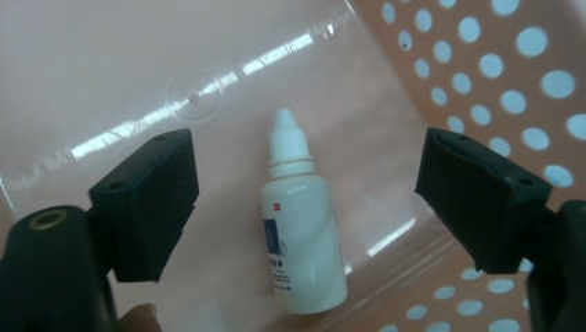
| the dropper bottle near (x=301, y=222) width across | 1 inch |
| the dropper bottle near (x=301, y=222) max extent | 3 inches |
| the dropper bottle near (x=301, y=222) depth estimate | 5 inches |
